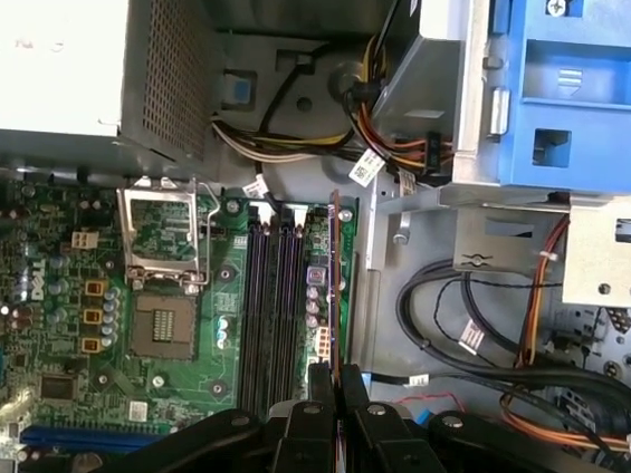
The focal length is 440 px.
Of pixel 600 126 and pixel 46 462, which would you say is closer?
pixel 600 126

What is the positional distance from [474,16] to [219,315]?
219 mm

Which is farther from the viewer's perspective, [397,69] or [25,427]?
[25,427]

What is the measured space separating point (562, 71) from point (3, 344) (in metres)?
0.34

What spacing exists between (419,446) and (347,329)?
0.20 metres

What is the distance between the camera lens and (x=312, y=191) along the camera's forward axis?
0.960ft

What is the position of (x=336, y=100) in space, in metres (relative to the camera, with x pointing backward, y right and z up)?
(-0.292, 0.014, 0.089)

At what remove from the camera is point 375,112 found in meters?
0.23

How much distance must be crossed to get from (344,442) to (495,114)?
0.355 ft

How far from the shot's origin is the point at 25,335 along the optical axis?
0.921 feet

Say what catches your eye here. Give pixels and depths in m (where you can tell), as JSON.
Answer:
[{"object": "blue drive bracket", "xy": [566, 75], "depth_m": 0.135}, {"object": "ram", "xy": [334, 288]}]

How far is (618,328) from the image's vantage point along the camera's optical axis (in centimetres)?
25.5

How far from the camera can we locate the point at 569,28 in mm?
129

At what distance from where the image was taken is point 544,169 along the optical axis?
0.13 metres

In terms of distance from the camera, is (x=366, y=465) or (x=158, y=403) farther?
(x=158, y=403)

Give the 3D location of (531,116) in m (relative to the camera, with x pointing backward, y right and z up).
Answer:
(-0.129, 0.062, 0.035)

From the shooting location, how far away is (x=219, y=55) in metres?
0.27

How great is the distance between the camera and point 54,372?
282 mm
